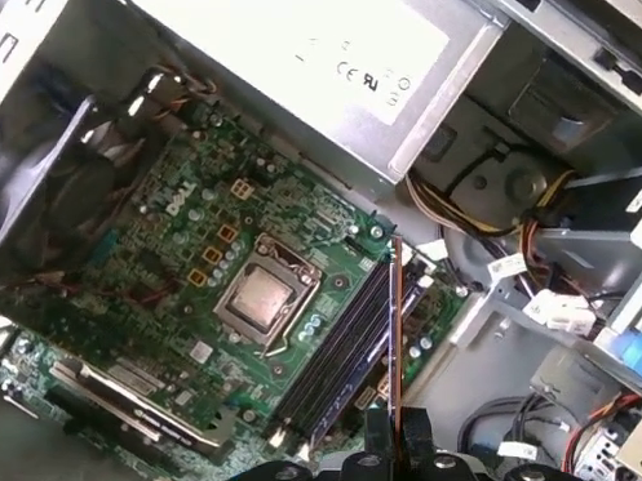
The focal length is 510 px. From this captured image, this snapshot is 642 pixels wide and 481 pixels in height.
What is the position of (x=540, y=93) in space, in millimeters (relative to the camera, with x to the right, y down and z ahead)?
(90, -61, 207)

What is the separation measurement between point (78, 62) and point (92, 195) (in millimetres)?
66

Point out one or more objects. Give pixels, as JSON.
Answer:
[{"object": "ram", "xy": [394, 330]}]

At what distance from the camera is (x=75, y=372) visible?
0.348 metres

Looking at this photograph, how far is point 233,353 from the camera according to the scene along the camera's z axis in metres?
0.358

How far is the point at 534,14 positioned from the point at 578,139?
2.06 inches

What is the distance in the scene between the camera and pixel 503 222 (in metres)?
0.360

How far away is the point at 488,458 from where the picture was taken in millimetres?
347

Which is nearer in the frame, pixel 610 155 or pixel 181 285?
pixel 610 155

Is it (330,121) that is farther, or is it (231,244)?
(231,244)

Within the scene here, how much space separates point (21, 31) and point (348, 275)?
226mm

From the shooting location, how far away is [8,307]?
0.299 m

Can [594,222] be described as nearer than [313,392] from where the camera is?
Yes

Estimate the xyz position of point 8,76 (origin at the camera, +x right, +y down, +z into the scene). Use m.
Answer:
(-0.114, -0.060, 0.197)

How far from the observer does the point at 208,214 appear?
0.356 meters

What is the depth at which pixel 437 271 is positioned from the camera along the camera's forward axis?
0.351 metres

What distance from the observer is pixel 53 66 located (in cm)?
21.4

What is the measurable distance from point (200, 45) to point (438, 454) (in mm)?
174
